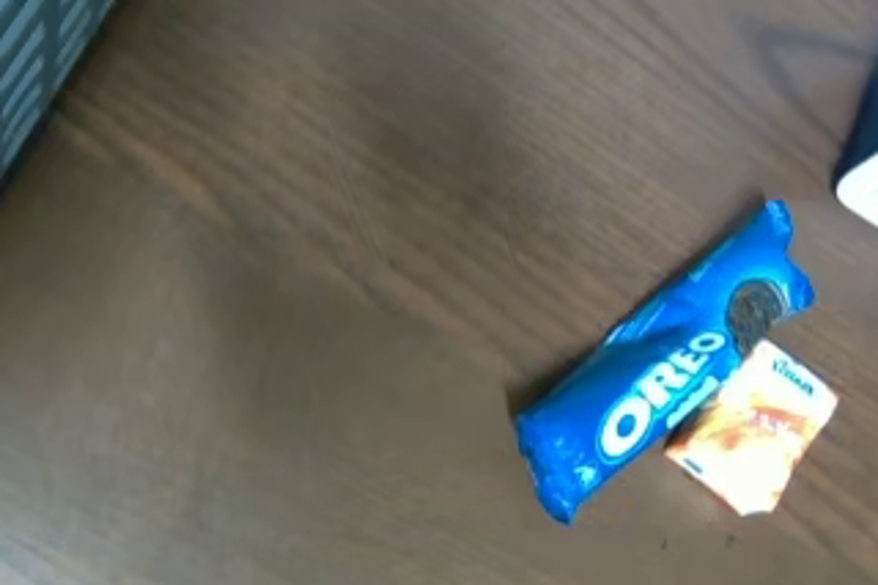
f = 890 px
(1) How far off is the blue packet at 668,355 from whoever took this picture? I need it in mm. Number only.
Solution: 411
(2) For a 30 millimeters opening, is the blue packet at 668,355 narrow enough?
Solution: no
